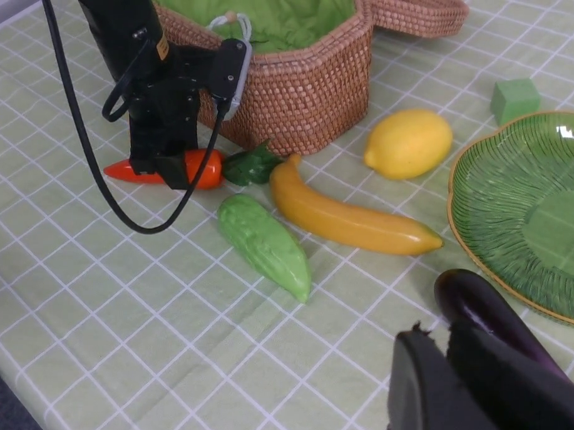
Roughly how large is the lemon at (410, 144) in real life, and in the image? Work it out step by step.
True size ≈ 8.2 cm
Edges: (367, 144), (451, 144)
Apparent size = 451 − 367 = 84 px
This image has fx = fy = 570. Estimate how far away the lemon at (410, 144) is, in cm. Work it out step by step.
Depth = focal length × true size / apparent size = 570 × 8.2 / 84 = 55.6 cm
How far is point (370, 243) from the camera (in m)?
0.529
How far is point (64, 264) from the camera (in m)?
0.592
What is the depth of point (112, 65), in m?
0.471
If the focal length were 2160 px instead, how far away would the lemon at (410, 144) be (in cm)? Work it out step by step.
Depth = focal length × true size / apparent size = 2160 × 8.2 / 84 = 210.9 cm
